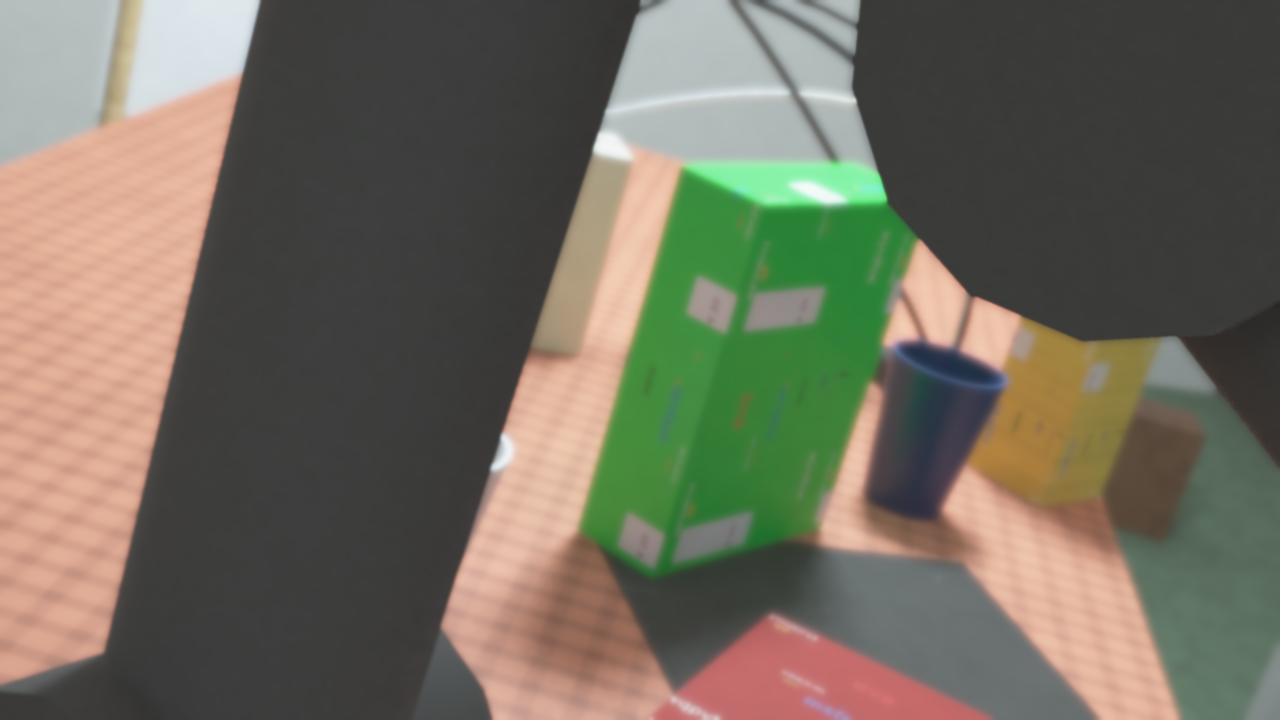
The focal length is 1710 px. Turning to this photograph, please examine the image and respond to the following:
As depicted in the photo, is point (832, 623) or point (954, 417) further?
point (954, 417)

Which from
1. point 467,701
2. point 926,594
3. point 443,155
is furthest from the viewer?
point 926,594

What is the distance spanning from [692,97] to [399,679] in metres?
0.90

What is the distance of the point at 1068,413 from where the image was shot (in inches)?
45.60

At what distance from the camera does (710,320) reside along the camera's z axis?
0.87 m

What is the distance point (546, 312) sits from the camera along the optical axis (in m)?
1.19

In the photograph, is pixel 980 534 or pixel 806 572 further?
pixel 980 534

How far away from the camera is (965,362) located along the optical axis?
1.12 m

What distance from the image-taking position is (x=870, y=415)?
4.159ft

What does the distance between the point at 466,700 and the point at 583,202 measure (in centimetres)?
80.6

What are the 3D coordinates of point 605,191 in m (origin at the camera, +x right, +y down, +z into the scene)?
(-0.024, -0.116, 1.170)

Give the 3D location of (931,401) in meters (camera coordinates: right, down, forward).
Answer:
(0.181, 0.026, 1.060)

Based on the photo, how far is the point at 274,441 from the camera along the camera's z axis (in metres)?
0.31

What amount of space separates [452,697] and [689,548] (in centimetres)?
55.5

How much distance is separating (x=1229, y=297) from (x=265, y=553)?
0.576ft

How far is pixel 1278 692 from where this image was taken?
8.762 feet

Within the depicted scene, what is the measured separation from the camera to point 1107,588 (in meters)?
1.08
